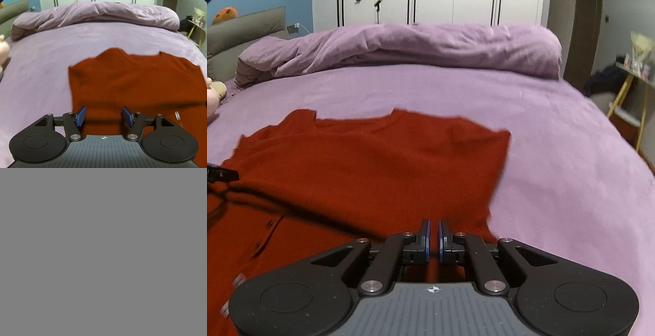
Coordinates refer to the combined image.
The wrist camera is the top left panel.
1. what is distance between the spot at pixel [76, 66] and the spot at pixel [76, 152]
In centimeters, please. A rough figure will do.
23 centimetres
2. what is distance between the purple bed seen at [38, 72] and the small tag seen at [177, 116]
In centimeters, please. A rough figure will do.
39 centimetres
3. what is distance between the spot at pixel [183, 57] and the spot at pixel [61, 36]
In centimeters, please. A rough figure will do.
62 centimetres
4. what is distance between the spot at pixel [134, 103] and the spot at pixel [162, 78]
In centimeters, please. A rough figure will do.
11 centimetres
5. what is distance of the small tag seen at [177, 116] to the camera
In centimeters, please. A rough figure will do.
15 centimetres
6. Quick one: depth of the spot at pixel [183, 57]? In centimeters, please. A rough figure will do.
32 centimetres
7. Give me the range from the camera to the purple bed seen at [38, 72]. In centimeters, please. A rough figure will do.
26 centimetres
